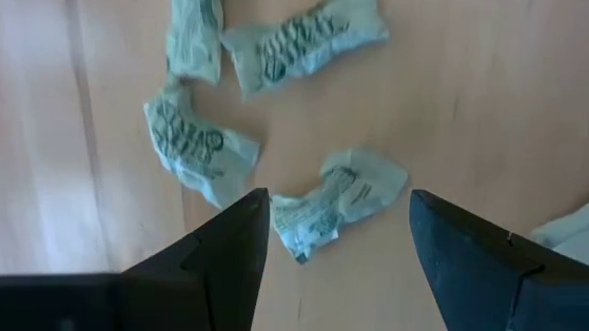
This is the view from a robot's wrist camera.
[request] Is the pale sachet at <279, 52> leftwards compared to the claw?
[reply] Yep.
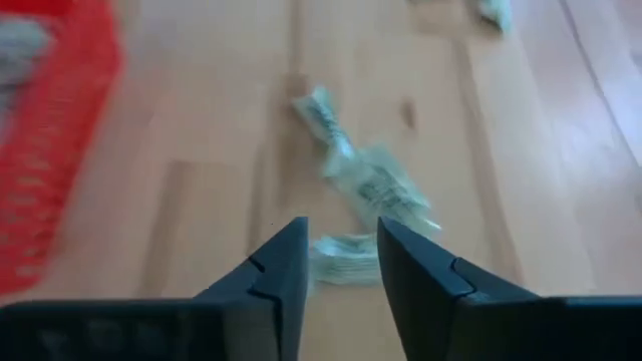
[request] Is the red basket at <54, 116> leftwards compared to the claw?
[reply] Yep.
